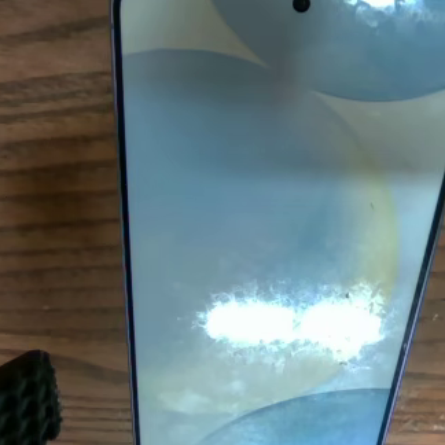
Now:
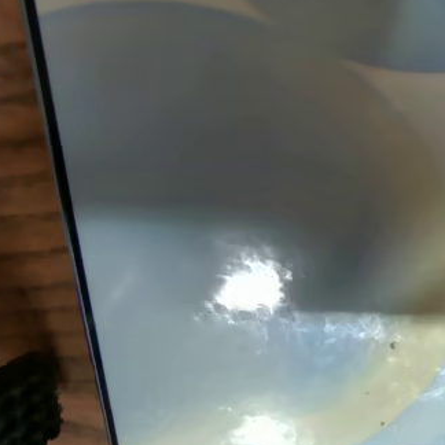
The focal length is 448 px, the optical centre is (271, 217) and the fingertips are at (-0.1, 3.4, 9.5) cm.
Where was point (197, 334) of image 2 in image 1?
[207, 282]
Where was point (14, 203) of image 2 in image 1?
[80, 182]
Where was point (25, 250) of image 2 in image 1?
[84, 218]
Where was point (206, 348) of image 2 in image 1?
[214, 295]
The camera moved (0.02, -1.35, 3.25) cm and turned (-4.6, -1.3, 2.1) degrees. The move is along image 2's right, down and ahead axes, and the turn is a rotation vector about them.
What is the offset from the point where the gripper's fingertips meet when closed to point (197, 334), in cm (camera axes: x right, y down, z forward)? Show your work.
Match in image 1: (207, 282)
Lens distortion: small
Without the rotation = (207, 282) rotated by (4.6, 1.3, -2.1) degrees = (220, 248)
Parallax in y = 248 - 334 = -86 px
Pixels from centre = 248 - 217 = 31 px
Depth = (focal length * move down - pixels from centre * move ahead) / parallax = (448 * (-1.35) - 31 * 3.25) / (-86) = (-604.8 - 100.75) / (-86) = -705.55 / (-86) = 8.2 cm
Right of the camera = (x - centre x) * depth / focal length = (197 - 271) * 8.2 / 448 = -1.4 cm
Down from the camera = (y - centre y) * depth / focal length = (334 - 217) * 8.2 / 448 = 2.1 cm
Offset = (right, down, depth) - fingertips = (-1.4, 2.1, 8.2) - (-0.1, 3.4, 9.5) = (-1.3, -1.3, -1.3) cm
Between the fingers? maybe
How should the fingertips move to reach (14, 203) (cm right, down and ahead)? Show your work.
Match in image 1: (80, 182)
Lens distortion: small
Without the rotation = (80, 182) rotated by (4.6, 1.3, -2.1) degrees = (88, 153)
Parallax in x = 88 - 14 = 74 px
Pixels from centre = 88 - 271 = -183 px
Depth = (focal length * move right - pixels from centre * move ahead) / parallax = (448 * 0.02 - (-183) * 3.25) / 74 = (8.96 - (-594.75)) / 74 = 603.71 / 74 = 8.2 cm
Right of the camera = (x - centre x) * depth / focal length = (14 - 271) * 8.2 / 448 = -4.7 cm
Down from the camera = (y - centre y) * depth / focal length = (203 - 217) * 8.2 / 448 = -0.3 cm
Offset = (right, down, depth) - fingertips = (-4.7, -0.3, 8.2) - (-0.1, 3.4, 9.5) = (-4.6, -3.7, -1.3) cm
Between the fingers? no
